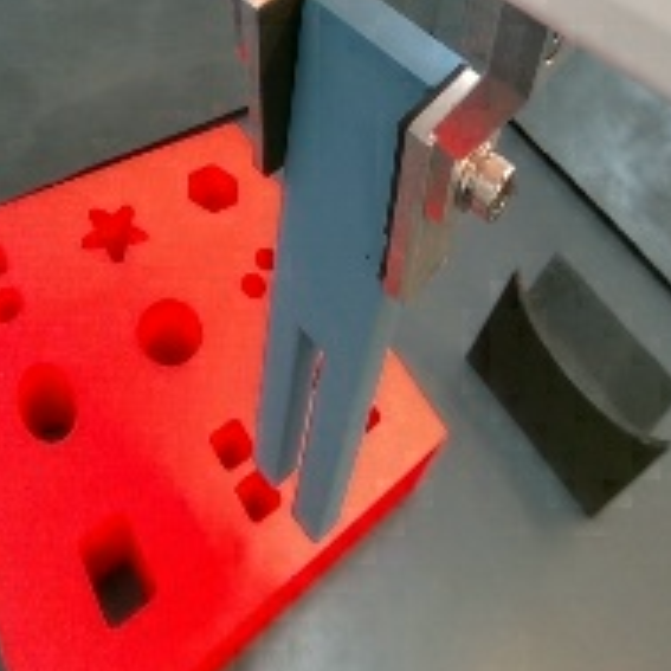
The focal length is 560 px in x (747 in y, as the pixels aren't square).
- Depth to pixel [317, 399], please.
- 7.0 inches
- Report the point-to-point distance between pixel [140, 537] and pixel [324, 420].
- 4.8 inches
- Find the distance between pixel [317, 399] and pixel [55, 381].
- 7.0 inches
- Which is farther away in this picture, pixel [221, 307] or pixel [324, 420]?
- pixel [221, 307]
